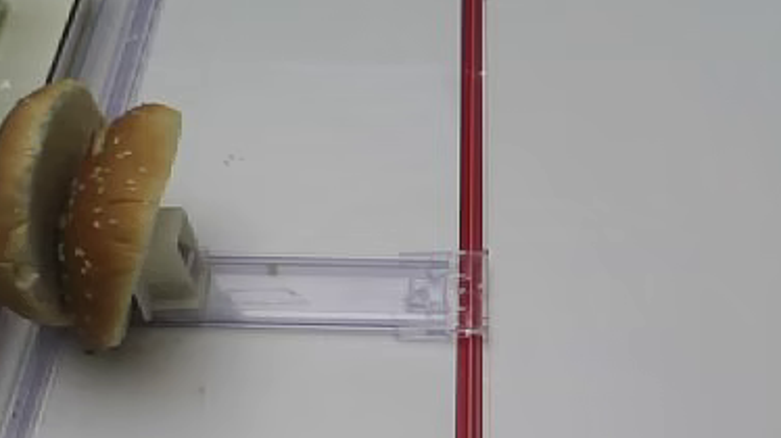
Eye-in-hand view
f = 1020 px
Camera's view: is rightward or leftward the way to push the upright bun halves so it ends up touching the red strip? Answer: Rightward.
Starting from the centre of the picture, which direction leads toward the upright bun halves, left or right? Answer: Left.
